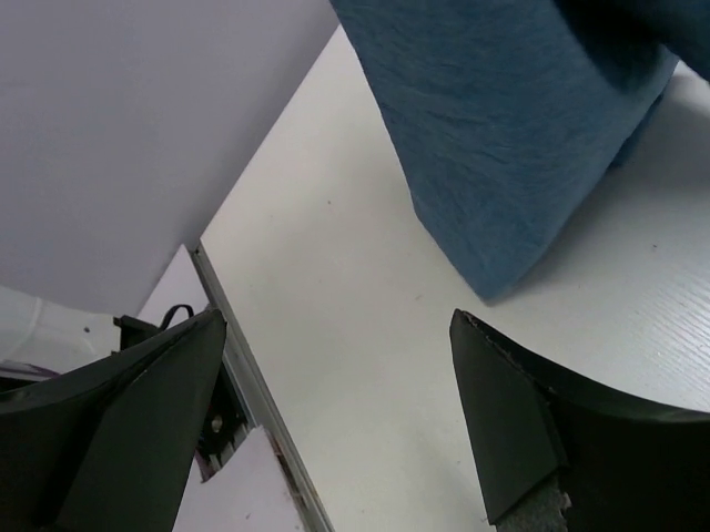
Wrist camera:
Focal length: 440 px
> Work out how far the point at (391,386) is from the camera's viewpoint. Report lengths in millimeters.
392 millimetres
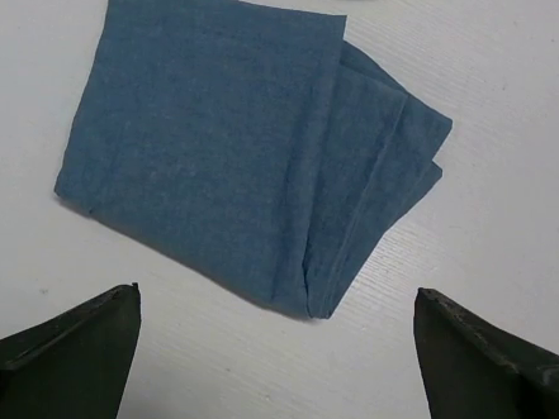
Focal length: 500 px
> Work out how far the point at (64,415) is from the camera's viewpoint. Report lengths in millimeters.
101 millimetres
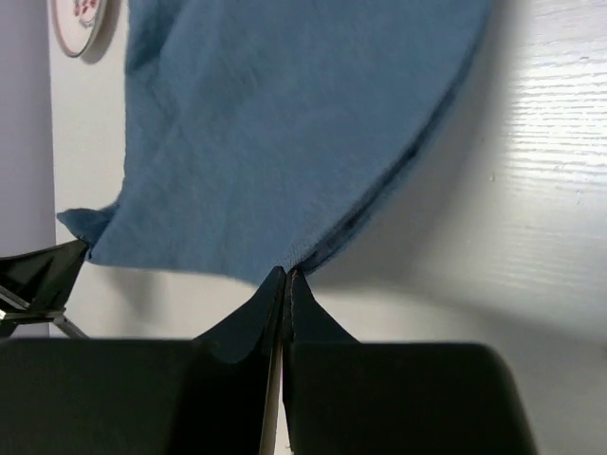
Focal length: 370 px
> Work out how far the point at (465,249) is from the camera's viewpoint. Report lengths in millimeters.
220 millimetres
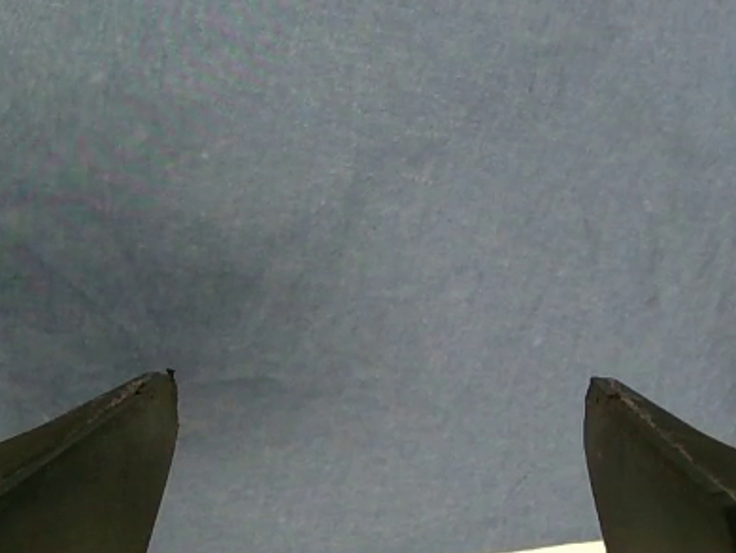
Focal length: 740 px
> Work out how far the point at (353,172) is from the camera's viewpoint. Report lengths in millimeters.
274 millimetres
